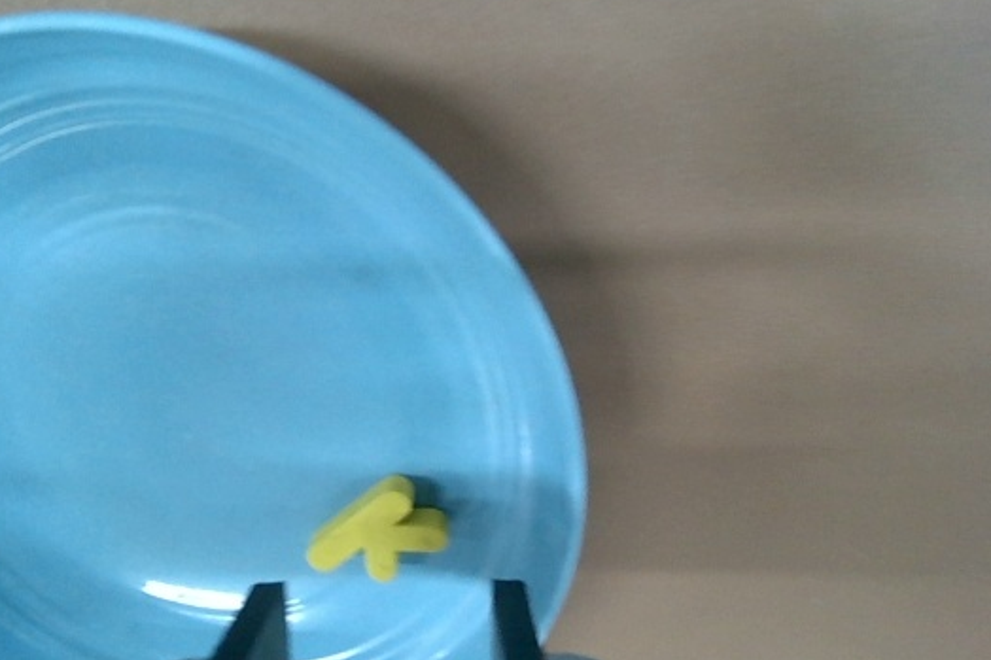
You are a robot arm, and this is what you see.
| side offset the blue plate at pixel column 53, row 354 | 0.08 metres to the left |
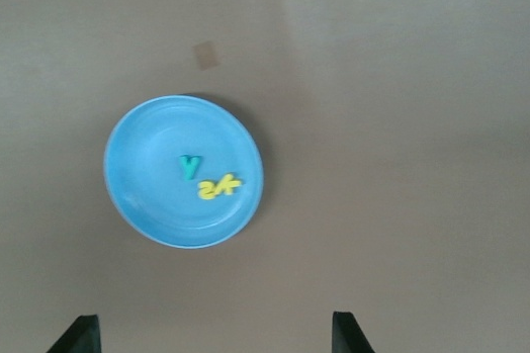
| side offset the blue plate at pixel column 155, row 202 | 0.11 metres to the left |
